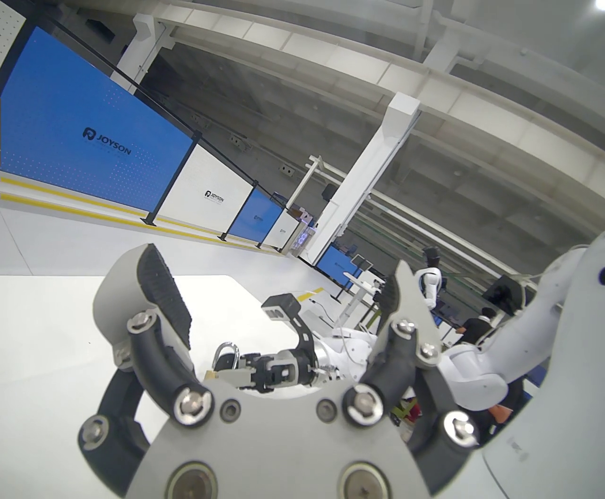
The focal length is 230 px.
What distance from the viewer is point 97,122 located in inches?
63.16

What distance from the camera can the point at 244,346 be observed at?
0.556 meters

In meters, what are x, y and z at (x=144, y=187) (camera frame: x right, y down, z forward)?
(-1.438, -0.661, 2.251)

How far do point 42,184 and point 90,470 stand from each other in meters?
2.220

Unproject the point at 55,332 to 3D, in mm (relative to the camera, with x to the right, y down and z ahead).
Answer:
(-328, 114, 297)

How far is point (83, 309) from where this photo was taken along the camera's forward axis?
0.361 m

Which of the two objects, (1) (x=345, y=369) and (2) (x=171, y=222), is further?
(2) (x=171, y=222)

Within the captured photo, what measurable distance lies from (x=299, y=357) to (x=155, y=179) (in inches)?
100.35

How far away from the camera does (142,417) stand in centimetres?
27.1

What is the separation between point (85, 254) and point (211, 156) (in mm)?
1780

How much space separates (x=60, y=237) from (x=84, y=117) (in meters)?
0.891

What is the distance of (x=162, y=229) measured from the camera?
2525mm

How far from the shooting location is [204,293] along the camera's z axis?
65.6 cm

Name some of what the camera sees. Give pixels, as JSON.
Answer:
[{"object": "padlock", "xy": [226, 354]}]

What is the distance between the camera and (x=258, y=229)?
487.2 cm

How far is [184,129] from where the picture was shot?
222.4 centimetres

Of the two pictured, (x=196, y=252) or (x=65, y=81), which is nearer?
(x=65, y=81)

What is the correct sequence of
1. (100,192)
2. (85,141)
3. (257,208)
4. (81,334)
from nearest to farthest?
1. (81,334)
2. (85,141)
3. (100,192)
4. (257,208)
